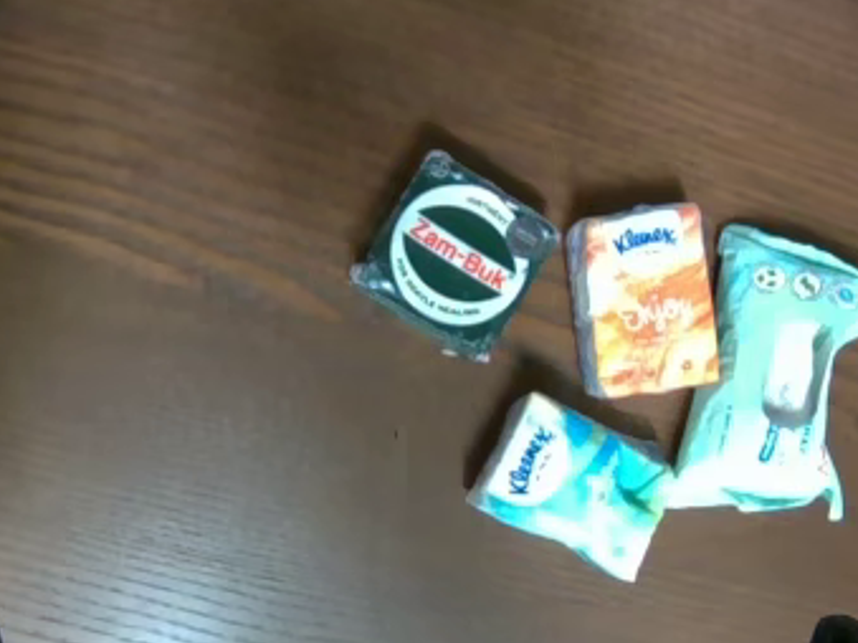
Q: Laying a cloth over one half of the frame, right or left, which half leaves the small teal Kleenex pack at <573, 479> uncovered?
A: Left.
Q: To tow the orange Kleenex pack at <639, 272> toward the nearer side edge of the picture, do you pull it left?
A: No.
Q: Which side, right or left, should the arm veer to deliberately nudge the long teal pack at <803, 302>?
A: Right.
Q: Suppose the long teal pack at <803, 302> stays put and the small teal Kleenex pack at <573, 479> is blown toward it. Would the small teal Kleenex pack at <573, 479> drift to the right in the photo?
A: Yes.
